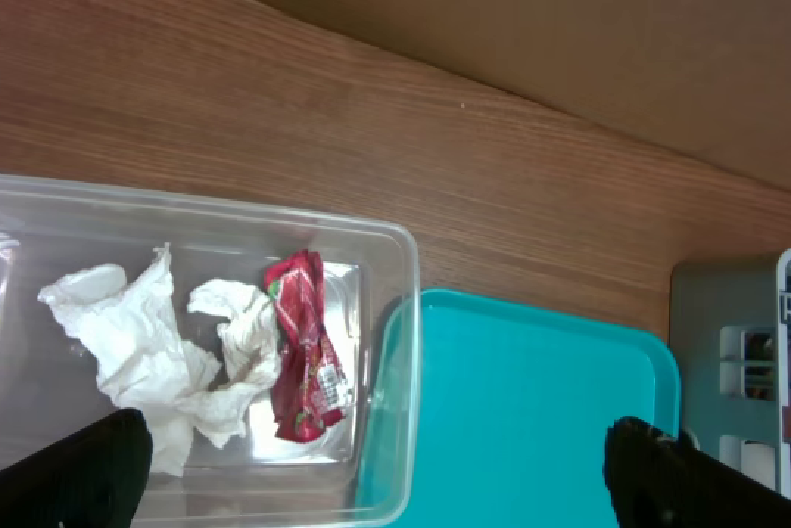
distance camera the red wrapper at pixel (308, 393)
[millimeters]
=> It's 343 millimeters away.
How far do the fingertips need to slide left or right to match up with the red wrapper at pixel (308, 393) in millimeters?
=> I'd say 52 millimeters left.
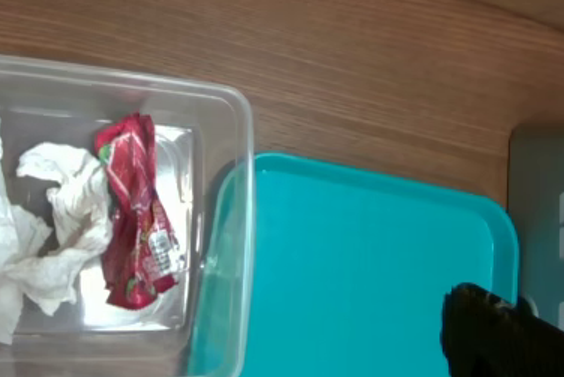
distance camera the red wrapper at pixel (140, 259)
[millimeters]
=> It's 343 millimeters away.
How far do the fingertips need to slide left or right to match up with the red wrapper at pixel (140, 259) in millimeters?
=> I'd say 52 millimeters left.
